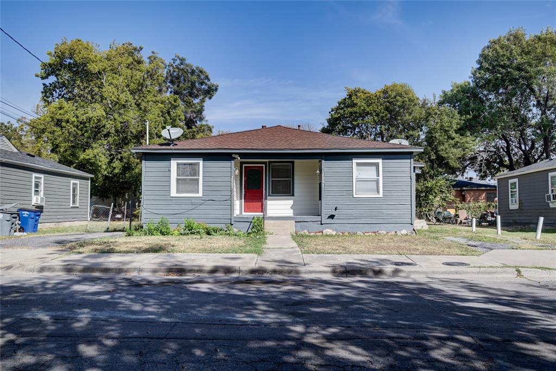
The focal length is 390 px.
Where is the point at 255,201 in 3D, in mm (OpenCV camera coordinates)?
(-911, 659, 15906)

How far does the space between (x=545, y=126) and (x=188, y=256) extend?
2965 centimetres

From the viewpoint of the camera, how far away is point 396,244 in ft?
36.8

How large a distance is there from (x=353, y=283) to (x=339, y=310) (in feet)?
6.10

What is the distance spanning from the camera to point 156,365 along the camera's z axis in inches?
130

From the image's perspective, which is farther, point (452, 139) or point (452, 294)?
point (452, 139)

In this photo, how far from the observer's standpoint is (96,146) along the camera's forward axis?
87.9ft

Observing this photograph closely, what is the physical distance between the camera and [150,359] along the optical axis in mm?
3420

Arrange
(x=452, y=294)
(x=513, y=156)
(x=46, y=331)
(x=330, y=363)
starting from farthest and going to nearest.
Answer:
(x=513, y=156), (x=452, y=294), (x=46, y=331), (x=330, y=363)

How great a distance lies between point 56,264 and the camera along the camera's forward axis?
7.97m

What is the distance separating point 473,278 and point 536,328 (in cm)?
306

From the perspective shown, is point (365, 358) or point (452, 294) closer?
point (365, 358)

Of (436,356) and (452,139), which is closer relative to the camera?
(436,356)

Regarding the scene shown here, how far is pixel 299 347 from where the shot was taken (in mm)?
3750

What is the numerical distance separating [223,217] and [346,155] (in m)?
5.12

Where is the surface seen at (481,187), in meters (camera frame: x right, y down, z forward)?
(18.18, 0.19, 35.16)

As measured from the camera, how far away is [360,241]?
1202 centimetres

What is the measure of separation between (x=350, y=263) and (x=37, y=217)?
14169mm

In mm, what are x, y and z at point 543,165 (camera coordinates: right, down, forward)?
(12879, -949, 19094)

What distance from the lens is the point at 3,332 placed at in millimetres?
4137

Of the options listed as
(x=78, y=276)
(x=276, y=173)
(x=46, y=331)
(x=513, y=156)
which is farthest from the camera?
(x=513, y=156)

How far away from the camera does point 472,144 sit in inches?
1086

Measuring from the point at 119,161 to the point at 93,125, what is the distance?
9.64 feet
